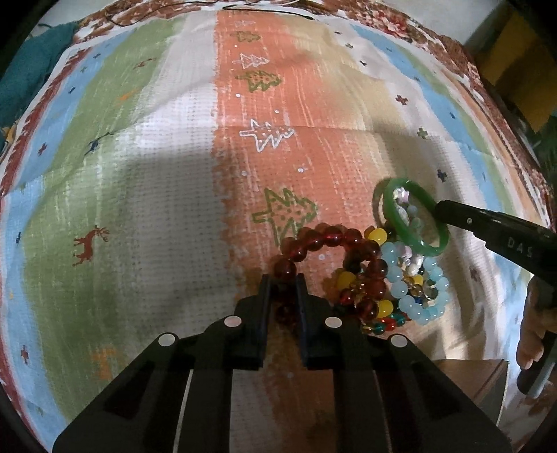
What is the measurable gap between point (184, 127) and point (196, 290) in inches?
4.73

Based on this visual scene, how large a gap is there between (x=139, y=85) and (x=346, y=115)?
22.3 centimetres

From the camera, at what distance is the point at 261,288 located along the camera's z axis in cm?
10.5

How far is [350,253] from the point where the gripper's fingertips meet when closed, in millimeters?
49

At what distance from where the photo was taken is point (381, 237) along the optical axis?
141mm

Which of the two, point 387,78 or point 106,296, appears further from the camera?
point 387,78

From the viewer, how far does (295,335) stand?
4.42 inches

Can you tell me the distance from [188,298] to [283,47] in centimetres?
30.9

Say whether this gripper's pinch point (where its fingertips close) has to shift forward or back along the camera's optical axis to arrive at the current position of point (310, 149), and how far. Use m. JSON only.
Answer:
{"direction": "forward", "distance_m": 0.026}

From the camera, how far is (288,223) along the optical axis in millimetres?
135

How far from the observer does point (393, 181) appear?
15.5 cm

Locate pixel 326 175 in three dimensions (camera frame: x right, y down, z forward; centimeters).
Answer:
(3.2, -4.0, 15.2)

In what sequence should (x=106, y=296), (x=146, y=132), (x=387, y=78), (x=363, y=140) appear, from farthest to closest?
1. (x=387, y=78)
2. (x=363, y=140)
3. (x=146, y=132)
4. (x=106, y=296)

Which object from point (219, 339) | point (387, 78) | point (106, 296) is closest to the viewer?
point (219, 339)

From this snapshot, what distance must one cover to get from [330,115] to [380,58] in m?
0.27

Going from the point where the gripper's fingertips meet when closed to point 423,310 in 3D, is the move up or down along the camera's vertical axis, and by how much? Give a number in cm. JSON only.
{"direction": "down", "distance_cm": 2.2}

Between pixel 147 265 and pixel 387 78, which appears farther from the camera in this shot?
pixel 387 78

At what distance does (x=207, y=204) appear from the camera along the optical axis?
0.13 metres

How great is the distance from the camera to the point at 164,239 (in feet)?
0.38

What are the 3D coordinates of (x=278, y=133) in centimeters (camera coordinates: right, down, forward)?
(-0.3, -7.6, 15.6)

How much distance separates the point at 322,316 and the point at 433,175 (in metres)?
0.20

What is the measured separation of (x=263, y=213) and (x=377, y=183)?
0.10 meters

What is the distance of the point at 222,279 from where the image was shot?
0.382ft

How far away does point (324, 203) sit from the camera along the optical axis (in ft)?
0.47

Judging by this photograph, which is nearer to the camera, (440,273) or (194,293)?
(194,293)

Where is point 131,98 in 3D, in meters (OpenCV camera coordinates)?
(-0.151, -0.132, 0.143)

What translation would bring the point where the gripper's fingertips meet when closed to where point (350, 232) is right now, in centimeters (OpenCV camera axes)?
(4.5, -3.3, 0.5)
